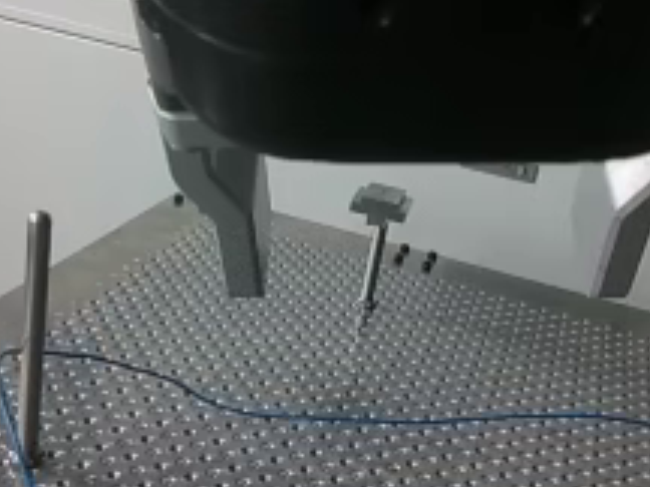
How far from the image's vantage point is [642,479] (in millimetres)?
626

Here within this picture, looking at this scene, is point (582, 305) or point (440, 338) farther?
point (582, 305)

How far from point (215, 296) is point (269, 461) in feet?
0.736

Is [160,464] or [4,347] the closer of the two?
[160,464]

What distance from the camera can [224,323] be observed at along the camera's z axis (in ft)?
2.406

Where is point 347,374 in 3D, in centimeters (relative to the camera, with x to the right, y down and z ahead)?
(1.7, 9.9, 69.1)

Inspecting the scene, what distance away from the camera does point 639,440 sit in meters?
0.669

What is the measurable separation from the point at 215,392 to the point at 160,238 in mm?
261

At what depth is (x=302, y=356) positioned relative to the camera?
706 mm

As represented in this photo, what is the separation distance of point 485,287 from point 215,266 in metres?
0.262

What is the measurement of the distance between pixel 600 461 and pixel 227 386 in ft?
0.876

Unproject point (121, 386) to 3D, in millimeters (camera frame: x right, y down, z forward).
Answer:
(-138, 97, 631)

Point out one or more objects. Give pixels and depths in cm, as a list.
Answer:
- flat-headed post [380,208]: 72.0 cm
- upright post [34,338]: 50.9 cm

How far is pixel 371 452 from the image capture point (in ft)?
1.982

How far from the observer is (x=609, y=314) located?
869 millimetres

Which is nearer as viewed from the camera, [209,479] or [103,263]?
[209,479]

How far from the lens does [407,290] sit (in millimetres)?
844

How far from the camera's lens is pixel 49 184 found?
1607 millimetres
